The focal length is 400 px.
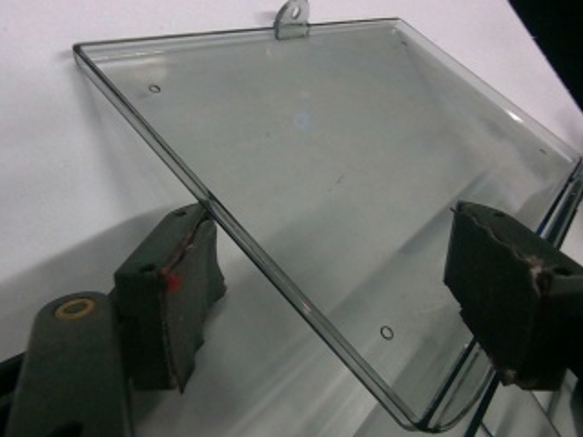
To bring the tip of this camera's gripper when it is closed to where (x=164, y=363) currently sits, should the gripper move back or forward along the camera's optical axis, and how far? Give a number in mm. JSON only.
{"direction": "back", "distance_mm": 49}

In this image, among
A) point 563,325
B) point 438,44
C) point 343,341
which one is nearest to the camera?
point 563,325

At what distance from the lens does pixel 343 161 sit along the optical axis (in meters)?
0.153

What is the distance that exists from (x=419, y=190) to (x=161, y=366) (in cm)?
13.9

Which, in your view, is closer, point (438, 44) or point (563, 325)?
point (563, 325)

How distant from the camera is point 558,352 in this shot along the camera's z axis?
0.213 ft

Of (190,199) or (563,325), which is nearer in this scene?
(563,325)

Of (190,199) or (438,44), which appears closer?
(190,199)

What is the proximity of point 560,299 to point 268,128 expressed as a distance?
98 mm

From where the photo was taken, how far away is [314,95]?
0.162 m

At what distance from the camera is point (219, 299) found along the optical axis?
0.106 metres

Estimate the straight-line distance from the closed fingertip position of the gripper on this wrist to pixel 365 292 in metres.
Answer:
0.024

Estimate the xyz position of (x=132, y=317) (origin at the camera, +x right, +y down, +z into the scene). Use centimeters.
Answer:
(-2.5, 1.6, 6.2)

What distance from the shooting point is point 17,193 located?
9.0 cm

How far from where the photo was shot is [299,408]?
10.7 cm

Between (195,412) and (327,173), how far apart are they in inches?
3.41

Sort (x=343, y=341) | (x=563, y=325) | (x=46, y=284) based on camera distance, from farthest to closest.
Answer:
(x=343, y=341), (x=46, y=284), (x=563, y=325)

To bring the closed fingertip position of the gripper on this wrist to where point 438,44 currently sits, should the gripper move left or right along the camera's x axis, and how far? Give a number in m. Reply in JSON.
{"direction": "right", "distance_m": 0.083}

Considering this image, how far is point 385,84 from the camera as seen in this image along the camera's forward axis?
196mm

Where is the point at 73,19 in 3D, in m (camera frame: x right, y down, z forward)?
(-0.063, -0.058, 0.115)

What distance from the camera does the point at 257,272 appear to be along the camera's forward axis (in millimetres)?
107

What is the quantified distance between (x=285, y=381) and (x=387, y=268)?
54 millimetres

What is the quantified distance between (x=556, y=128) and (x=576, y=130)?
49mm

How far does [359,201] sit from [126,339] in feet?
0.334

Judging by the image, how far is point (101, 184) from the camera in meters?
0.101

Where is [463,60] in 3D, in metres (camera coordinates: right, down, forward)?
(0.116, -0.106, 0.264)

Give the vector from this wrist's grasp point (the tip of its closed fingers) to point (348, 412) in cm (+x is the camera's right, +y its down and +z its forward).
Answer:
(0.5, 4.9, 0.0)
